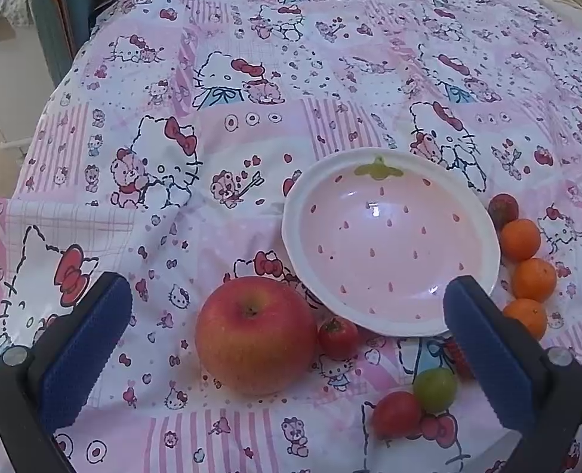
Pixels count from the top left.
> What's farther from the viewpoint: the surface at 5,128 or the surface at 52,49?
The surface at 5,128.
> Compared with the surface at 366,368, is the surface at 182,187 farther from the camera? True or false?
True.
> What's the distance from my viewpoint to the surface at 153,292 (centimetres)?
Approximately 25.6 centimeters.
> Say the depth of the surface at 379,360. (in centimetres)
Approximately 24.6 centimeters.
> In this picture, how far from the camera is the surface at 477,411 (centimetres)?
Approximately 22.5 centimeters.
